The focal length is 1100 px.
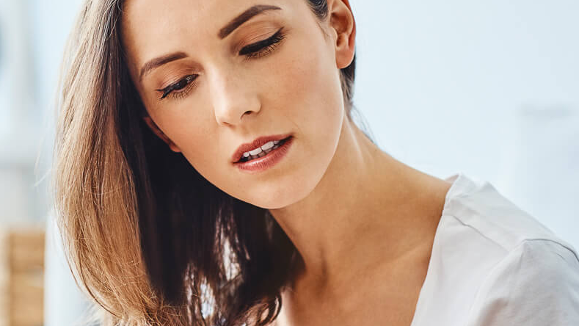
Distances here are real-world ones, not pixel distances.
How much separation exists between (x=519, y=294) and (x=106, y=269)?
1.29 ft

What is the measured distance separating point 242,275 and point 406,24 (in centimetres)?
149

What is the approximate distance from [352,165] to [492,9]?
1.41 m

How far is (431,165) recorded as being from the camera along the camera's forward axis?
248 centimetres

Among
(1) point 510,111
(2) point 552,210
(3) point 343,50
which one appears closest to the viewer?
(3) point 343,50

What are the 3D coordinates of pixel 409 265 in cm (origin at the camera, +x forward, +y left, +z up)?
(101, -11, -9)

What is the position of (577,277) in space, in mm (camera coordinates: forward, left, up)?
(910, -227, -92)

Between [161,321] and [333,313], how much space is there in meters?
0.17

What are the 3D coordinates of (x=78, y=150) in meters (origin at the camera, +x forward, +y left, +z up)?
(1.02, 0.20, 0.01)

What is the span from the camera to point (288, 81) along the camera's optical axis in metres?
0.92

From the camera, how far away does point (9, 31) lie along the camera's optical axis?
131 inches

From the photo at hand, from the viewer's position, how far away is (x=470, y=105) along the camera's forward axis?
241cm

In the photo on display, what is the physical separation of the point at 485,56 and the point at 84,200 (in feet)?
4.92

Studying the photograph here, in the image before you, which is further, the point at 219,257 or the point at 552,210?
the point at 552,210

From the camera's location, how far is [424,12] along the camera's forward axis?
8.17 feet

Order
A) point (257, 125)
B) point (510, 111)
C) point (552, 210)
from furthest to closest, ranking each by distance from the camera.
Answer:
point (510, 111) > point (552, 210) > point (257, 125)

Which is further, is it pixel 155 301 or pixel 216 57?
pixel 155 301

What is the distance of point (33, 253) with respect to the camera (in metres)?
2.66

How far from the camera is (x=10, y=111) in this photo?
3.29 m

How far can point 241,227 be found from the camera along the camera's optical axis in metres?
1.13

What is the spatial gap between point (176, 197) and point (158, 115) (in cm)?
17

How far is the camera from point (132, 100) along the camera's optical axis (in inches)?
40.3
